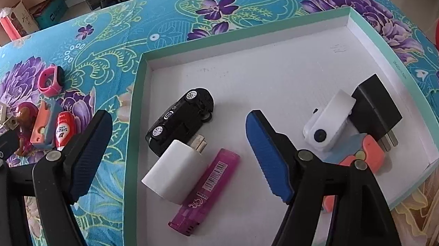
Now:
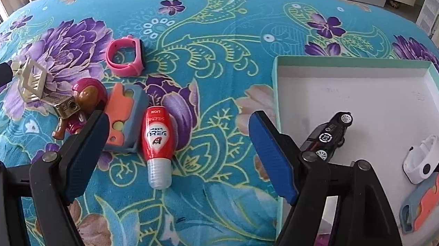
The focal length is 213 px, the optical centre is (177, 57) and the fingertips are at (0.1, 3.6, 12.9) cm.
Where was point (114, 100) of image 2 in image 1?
[39, 114]
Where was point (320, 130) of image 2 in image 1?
[170, 109]
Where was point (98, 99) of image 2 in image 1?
[31, 115]
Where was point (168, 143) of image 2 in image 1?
[68, 136]
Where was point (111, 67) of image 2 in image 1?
[41, 91]
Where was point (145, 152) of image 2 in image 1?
[56, 145]
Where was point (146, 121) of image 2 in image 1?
[57, 123]
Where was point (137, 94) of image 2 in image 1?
[52, 107]
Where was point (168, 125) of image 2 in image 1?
[69, 123]
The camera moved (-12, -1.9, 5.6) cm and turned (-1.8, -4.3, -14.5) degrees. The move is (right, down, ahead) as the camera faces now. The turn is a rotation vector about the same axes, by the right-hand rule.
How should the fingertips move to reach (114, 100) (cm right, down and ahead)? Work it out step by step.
In image 1: (39, 114)
Lens distortion: too large to triangulate
Depth by eye ≈ 19.9 cm
Right of the camera ≈ -6.2 cm
Down from the camera ≈ 4.2 cm
From the fingertips = (right, down, depth) - fingertips = (-6.2, 4.2, 19.9) - (0.1, 3.6, 12.9) = (-6.3, 0.6, 7.0) cm
Between the fingers? no
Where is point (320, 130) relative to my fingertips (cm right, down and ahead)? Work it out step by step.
In image 1: (170, 109)
Lens distortion: too large to triangulate
Depth by eye ≈ 13.7 cm
Right of the camera ≈ 11.6 cm
Down from the camera ≈ 5.9 cm
From the fingertips = (right, down, depth) - fingertips = (11.6, 5.9, 13.7) - (0.1, 3.6, 12.9) = (11.5, 2.3, 0.8) cm
Between the fingers? no
